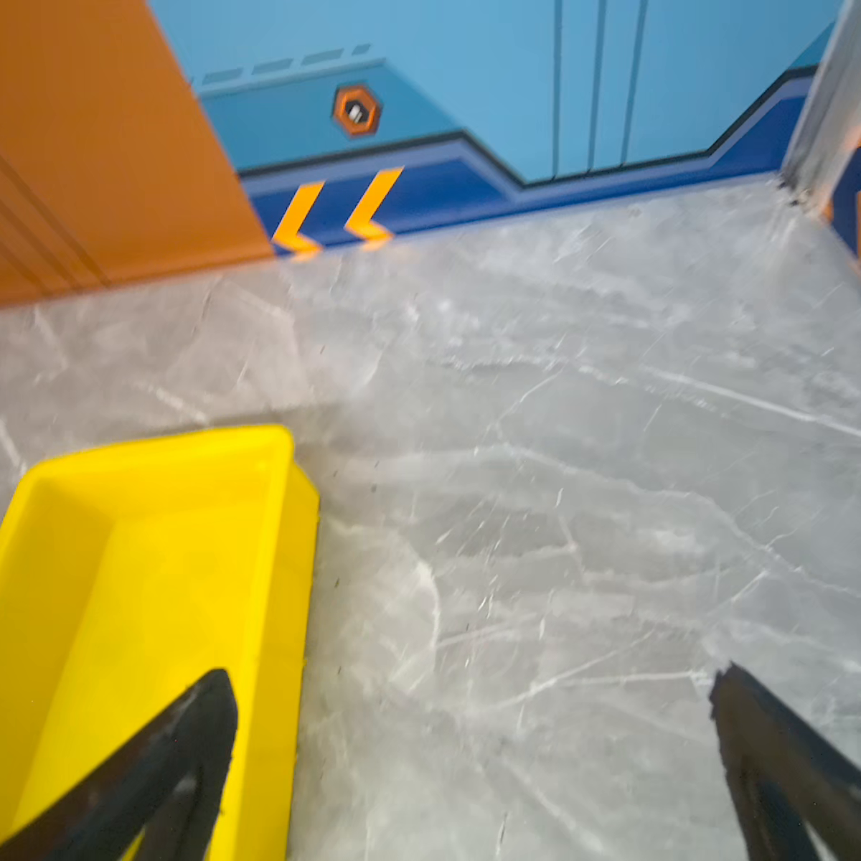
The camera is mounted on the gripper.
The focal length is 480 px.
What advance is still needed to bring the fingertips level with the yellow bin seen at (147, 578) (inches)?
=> 8.4 inches
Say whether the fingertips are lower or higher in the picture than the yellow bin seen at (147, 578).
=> lower
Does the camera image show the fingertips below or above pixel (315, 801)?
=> above
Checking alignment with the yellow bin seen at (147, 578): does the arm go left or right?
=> left
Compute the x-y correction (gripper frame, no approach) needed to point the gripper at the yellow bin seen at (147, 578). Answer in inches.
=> left: 9.9 inches / down: 6.7 inches
